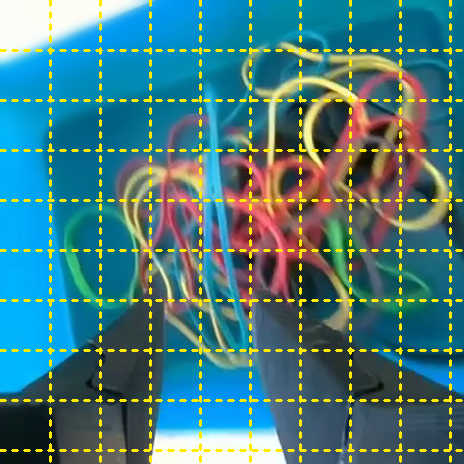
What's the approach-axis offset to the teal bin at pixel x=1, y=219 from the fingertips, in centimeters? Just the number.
13.5
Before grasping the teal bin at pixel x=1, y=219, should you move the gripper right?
nope
